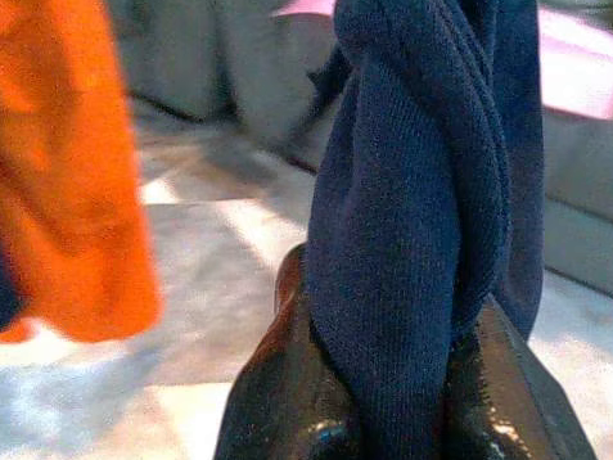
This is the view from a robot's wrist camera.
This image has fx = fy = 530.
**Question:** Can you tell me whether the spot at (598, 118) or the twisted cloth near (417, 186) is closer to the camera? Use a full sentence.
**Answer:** For the spot at (598, 118) versus the twisted cloth near (417, 186), closer to the camera is the twisted cloth near (417, 186).

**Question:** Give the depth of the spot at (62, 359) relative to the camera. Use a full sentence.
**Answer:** The distance from the camera to the spot at (62, 359) is 87 centimeters.

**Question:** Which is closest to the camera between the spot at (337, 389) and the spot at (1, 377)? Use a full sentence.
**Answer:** Checking the spot at (337, 389) against the spot at (1, 377), the one with less depth is the spot at (337, 389).

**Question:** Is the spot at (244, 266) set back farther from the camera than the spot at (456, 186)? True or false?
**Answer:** True

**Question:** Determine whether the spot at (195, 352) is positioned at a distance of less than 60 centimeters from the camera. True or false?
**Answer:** False

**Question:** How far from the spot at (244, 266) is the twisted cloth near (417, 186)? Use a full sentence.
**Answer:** The 3D distance between the twisted cloth near (417, 186) and the spot at (244, 266) comes to 97 centimeters.

